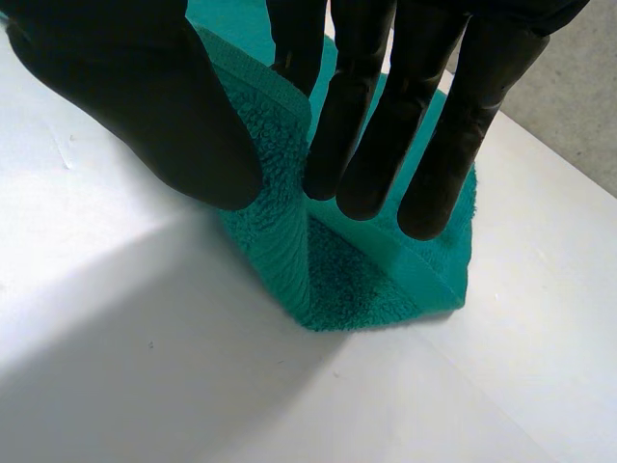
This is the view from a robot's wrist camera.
(1) What's the range from the camera to the point at column 480, row 232? Give it in cm. Leave out the unit.
Solution: 29.2
(2) In this picture, how far from the camera is the point at column 15, row 98? Give it in cm. Leave out the unit.
Solution: 17.5
(3) How far away from the viewer does the point at column 362, row 154 sit? Give it in cm. Leave out the unit.
Solution: 12.4
(4) Which object lies further away from the lens, the point at column 442, row 173 or the point at column 497, row 435?
Solution: point at column 497, row 435
(5) Please tell me whether the point at column 572, row 41 or the point at column 59, row 268 is farther from the camera.
Solution: point at column 572, row 41
(6) Next, the distance between the point at column 497, row 435 and the point at column 15, row 98. Give it in cm. Leave out the unit.
Solution: 27.3
